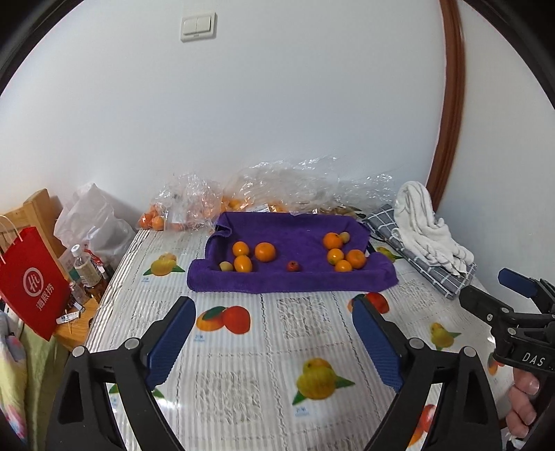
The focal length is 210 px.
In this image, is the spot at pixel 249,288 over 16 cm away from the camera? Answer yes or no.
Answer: yes
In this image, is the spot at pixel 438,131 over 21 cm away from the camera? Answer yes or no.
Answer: yes
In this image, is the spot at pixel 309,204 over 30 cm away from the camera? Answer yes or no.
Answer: yes
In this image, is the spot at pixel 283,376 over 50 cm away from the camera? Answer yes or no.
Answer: no
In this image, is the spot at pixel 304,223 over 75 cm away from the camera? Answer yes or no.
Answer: no
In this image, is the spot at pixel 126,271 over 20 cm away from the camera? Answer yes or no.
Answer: yes
